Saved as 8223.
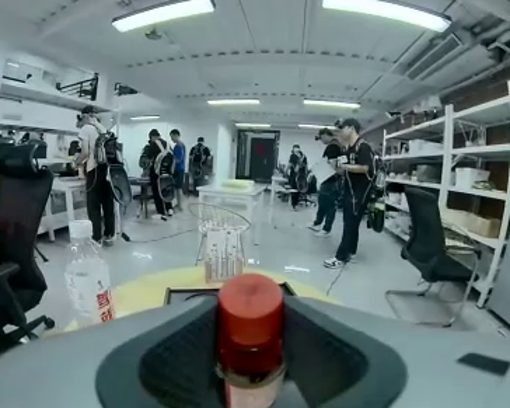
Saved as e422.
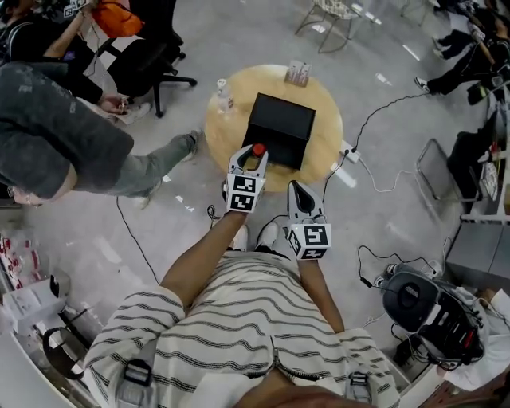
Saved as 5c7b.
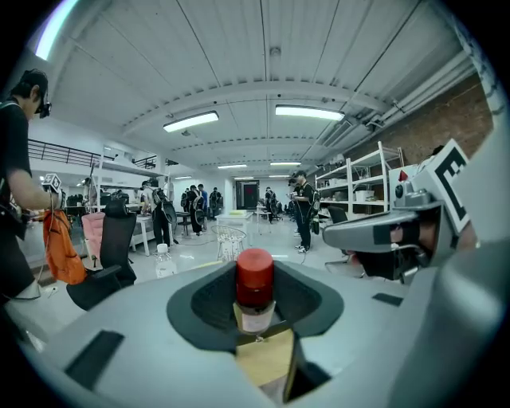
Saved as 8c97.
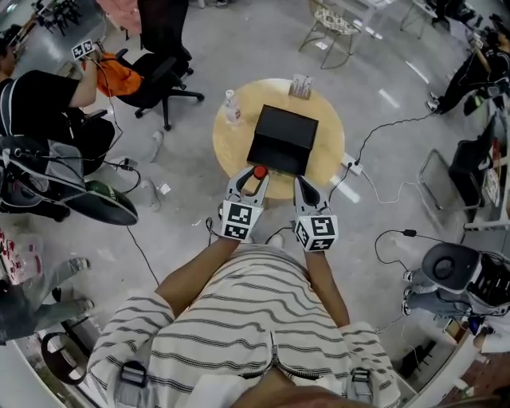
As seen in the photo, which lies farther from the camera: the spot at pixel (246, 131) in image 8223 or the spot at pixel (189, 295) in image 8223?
spot at pixel (246, 131) in image 8223
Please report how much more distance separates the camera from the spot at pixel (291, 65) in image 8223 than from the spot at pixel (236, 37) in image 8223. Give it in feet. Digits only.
1.6
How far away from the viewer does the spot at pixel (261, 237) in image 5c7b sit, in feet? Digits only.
10.8
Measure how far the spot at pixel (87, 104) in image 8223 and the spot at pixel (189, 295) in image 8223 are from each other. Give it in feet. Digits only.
11.4
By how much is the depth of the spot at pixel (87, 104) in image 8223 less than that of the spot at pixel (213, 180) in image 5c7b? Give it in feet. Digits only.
7.5
